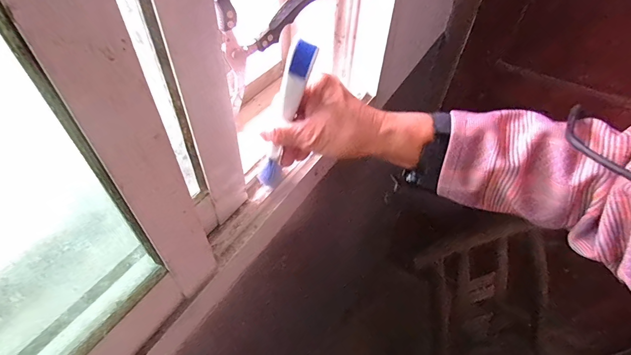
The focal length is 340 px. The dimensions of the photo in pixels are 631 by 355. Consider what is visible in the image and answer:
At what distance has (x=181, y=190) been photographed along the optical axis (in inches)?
8.35

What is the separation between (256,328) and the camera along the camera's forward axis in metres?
1.241

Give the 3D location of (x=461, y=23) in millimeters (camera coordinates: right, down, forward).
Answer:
(300, -315, 698)

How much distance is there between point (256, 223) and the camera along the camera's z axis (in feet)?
1.105

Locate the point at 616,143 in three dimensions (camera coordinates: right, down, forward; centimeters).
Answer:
(21.2, -2.4, 23.9)

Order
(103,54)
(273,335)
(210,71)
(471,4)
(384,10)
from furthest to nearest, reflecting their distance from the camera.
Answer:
(273,335), (471,4), (384,10), (210,71), (103,54)

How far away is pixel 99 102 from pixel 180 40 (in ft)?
0.267

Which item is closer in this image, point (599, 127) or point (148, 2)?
point (148, 2)

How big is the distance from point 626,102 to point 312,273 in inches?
41.67

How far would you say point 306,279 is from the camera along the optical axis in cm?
133.9

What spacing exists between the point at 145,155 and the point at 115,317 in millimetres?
116

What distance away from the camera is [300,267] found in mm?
1345

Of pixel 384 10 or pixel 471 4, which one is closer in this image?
pixel 384 10

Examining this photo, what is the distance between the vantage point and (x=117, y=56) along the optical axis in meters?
0.140

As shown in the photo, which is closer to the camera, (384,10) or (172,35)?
(172,35)

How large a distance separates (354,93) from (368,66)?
0.149 ft

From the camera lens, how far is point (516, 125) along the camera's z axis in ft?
0.897

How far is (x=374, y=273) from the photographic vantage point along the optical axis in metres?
1.348

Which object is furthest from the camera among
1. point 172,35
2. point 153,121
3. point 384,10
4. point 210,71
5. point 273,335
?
point 273,335

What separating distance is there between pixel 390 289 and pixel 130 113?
1310 mm

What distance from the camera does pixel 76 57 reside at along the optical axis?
0.418 ft

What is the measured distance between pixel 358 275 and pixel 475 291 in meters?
0.558

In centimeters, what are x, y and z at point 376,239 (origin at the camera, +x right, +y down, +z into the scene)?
(23.8, 24.4, 133.8)
